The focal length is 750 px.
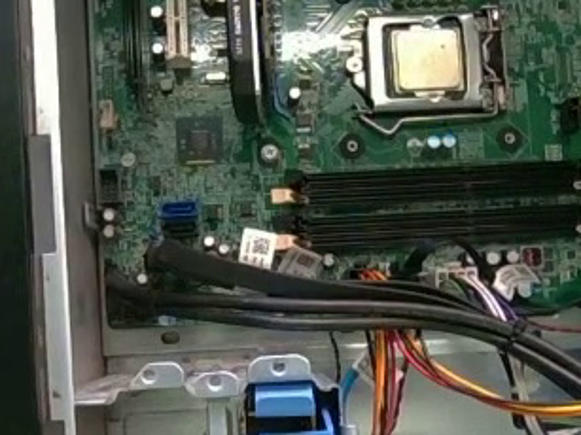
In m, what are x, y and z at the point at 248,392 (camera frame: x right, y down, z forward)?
(-0.012, 0.049, 0.207)

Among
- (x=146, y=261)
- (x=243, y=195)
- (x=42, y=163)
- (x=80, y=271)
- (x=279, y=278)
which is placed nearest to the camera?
(x=42, y=163)

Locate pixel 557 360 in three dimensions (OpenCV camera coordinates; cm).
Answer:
(10.1, 5.4, 28.0)

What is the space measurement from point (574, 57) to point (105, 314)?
0.253 metres

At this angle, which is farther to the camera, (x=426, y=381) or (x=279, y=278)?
(x=426, y=381)

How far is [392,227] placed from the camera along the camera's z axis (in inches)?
13.75

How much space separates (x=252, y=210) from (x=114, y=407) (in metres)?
0.115

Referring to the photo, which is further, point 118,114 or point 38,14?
point 118,114

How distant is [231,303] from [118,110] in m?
0.127

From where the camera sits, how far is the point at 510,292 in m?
0.339

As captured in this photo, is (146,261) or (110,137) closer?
(146,261)

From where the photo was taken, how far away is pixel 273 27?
36.5 cm

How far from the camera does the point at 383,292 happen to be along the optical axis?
11.27 inches

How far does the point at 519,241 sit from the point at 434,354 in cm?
6.7

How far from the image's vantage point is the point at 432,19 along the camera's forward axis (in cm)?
36.6

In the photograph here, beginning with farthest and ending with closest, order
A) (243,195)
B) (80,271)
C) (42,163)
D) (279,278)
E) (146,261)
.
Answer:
(243,195)
(146,261)
(80,271)
(279,278)
(42,163)

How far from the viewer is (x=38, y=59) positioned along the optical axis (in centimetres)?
20.5

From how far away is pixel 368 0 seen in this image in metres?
0.369

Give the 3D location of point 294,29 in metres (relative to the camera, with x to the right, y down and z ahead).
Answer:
(0.002, -0.088, 0.366)

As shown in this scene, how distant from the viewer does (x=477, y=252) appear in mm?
335

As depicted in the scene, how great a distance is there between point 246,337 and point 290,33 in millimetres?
145

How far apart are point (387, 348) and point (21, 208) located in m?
0.155

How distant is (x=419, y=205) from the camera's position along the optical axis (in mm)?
355
